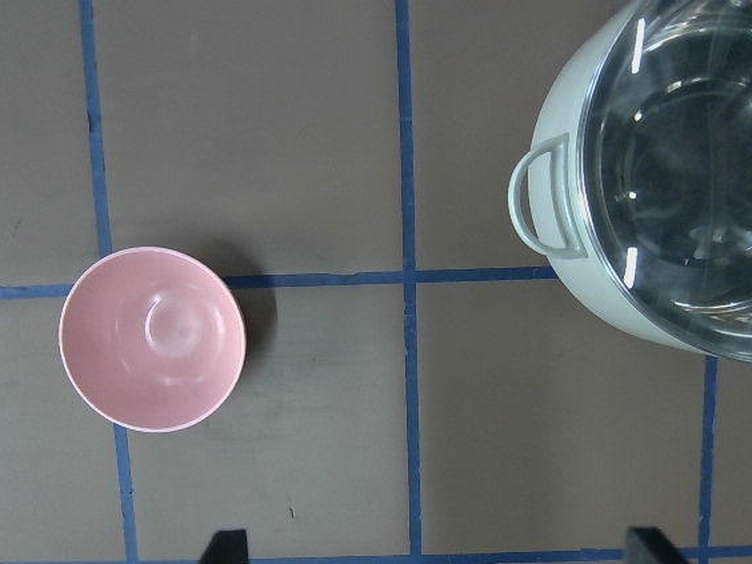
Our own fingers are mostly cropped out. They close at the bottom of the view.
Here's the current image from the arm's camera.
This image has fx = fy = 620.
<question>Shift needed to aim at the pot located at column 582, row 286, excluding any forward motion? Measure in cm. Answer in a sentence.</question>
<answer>The gripper is lined up with the pot located at column 582, row 286 once it moves 12.1cm right and 5.4cm up.</answer>
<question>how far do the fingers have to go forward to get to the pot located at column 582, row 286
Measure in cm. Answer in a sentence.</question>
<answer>Moving straight along its axis, the tool tip reaches the level of the pot located at column 582, row 286 after 26.5cm.</answer>
